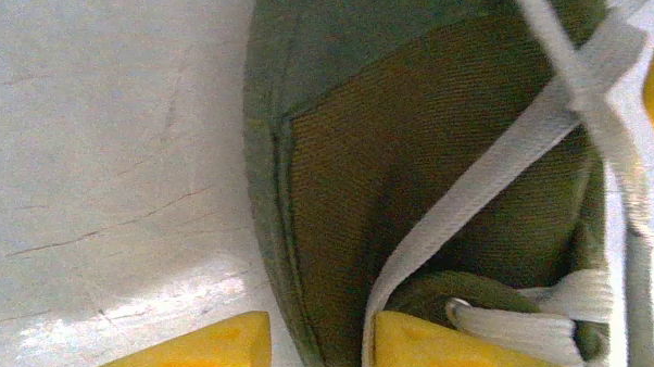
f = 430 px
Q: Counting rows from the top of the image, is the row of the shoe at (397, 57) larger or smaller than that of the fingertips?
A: smaller
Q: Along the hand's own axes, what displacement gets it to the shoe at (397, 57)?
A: 1.4 centimeters to the right, 5.6 centimeters up, 1.7 centimeters forward
